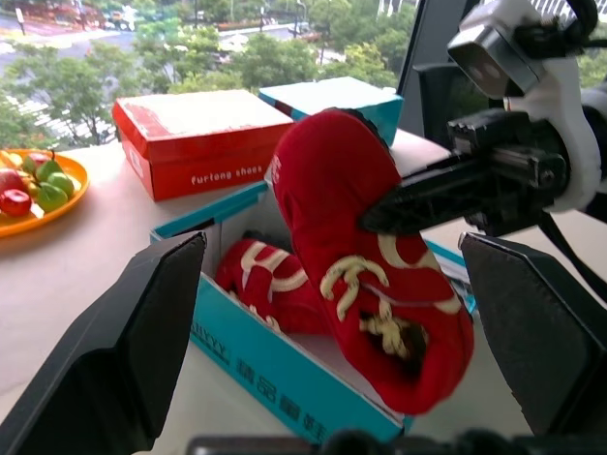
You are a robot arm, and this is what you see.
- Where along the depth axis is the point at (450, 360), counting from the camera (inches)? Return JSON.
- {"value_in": 7.6}
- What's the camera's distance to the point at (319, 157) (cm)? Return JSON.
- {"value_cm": 19.0}
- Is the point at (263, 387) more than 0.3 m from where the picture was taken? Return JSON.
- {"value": false}
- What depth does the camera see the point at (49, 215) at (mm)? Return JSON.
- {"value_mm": 409}
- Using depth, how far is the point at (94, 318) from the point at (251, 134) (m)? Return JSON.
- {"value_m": 0.482}
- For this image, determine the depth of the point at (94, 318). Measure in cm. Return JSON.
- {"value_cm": 6.4}
